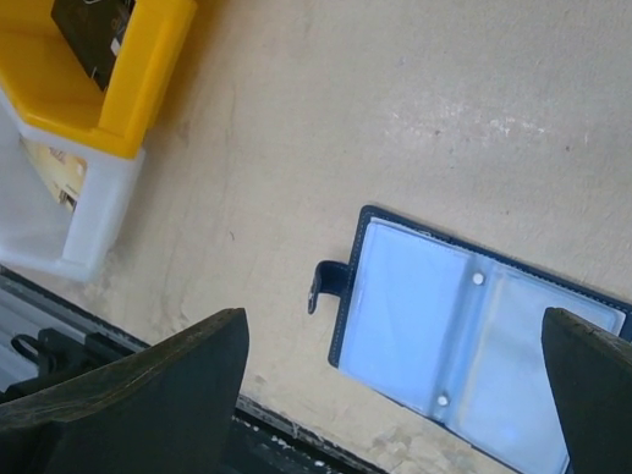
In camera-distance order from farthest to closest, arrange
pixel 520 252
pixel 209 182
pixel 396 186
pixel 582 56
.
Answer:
pixel 209 182
pixel 396 186
pixel 520 252
pixel 582 56

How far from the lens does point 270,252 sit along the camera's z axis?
36.2 centimetres

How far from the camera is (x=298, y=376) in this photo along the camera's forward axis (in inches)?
14.09

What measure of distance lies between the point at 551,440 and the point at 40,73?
1.332 ft

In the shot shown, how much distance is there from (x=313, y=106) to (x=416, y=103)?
71 mm

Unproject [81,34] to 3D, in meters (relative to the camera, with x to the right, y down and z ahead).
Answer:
(-0.173, -0.152, 0.425)

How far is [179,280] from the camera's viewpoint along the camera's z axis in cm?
43.0

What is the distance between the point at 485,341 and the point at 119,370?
0.198 metres

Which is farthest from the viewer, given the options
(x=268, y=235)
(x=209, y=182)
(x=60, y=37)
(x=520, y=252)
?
(x=60, y=37)

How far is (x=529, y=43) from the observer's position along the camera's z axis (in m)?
0.235

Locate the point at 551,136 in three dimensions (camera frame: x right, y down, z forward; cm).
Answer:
(10.9, -4.7, 23.3)

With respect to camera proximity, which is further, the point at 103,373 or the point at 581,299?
the point at 581,299

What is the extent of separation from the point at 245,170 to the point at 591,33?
230 mm

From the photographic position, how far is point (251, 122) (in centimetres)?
36.0

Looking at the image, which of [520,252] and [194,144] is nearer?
[520,252]

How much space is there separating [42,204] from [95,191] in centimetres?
10.7

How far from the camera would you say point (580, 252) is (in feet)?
0.754

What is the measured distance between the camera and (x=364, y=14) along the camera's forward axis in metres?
0.292

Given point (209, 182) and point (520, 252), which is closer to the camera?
point (520, 252)

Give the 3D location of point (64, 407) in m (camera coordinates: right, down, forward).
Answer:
(-0.035, 0.024, 0.082)

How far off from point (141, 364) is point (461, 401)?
0.206 meters

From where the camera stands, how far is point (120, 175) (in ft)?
1.292

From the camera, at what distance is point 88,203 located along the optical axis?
409mm
